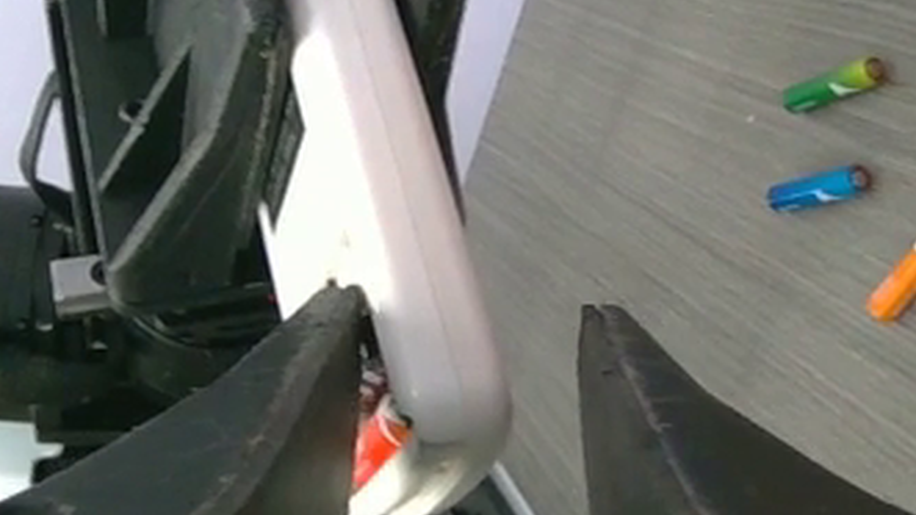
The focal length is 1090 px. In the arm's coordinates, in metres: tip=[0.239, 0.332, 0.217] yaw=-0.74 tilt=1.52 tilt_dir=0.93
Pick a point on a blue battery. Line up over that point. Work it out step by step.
Blue battery: pixel (831, 186)
Spot straight below the gripper: (468, 324)
Offset right in the picture ≈ -0.099 m (measured parallel to the ground, though from here the point appears right of the landing spot)
Offset up in the picture ≈ 0.138 m
Picture right, in the arm's axes = (cos(yaw), sin(yaw)) = (cos(-0.74), sin(-0.74)) = (0.738, -0.674)
Picture up, in the arm's axes = (-sin(yaw), cos(yaw)) = (0.674, 0.738)
Move = offset right × picture right + offset up × picture up = -0.099 × (0.738, -0.674) + 0.138 × (0.674, 0.738) = (0.020, 0.169) m
Target = tip + move = (0.239, 0.332) + (0.020, 0.169) = (0.259, 0.501) m
Distance to move = √(0.020² + 0.169²) = 0.170 m
Already lined up (within 0.02 m)? 0.170 ≥ 0.02, so no
